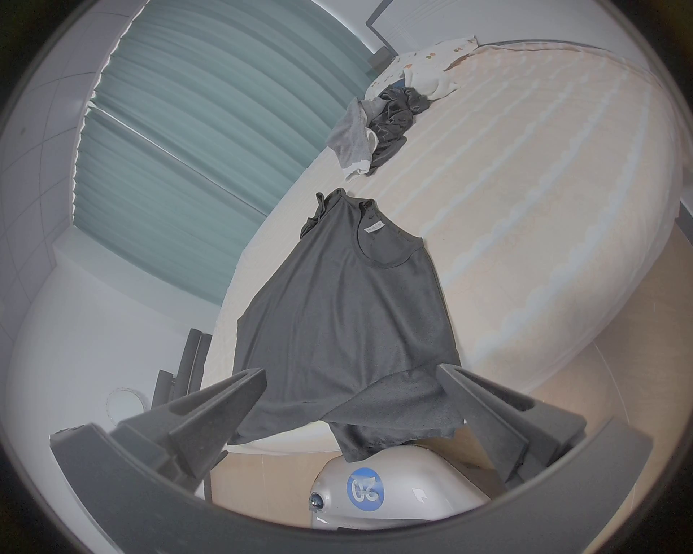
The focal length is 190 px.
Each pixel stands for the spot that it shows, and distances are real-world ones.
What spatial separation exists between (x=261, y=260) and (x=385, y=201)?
66.6 centimetres

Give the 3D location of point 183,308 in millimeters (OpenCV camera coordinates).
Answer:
(-2150, 421, 1979)

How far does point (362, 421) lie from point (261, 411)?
271mm

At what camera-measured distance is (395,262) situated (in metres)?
0.24

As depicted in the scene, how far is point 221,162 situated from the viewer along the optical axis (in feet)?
4.19

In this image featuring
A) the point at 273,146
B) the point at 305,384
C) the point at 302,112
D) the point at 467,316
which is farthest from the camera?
the point at 273,146

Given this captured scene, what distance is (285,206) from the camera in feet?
3.32

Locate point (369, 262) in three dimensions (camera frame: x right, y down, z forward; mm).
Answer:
(35, -21, 278)

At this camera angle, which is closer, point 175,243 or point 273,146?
point 273,146

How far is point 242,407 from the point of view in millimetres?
66

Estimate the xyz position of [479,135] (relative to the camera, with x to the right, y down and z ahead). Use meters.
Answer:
(0.221, -0.233, 0.219)

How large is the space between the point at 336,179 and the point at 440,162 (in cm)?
39.1

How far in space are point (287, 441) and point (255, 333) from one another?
0.977ft

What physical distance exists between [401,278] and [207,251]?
7.649ft

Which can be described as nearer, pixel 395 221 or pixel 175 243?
pixel 395 221

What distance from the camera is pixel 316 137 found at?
1329 millimetres

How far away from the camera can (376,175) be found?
0.39 metres

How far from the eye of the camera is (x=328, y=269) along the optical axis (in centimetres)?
34.8

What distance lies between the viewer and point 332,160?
77.0 cm

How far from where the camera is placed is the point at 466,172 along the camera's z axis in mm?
215

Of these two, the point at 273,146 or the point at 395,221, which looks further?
the point at 273,146

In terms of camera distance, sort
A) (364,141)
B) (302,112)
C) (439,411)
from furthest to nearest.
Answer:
(302,112)
(364,141)
(439,411)

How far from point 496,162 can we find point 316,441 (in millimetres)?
461
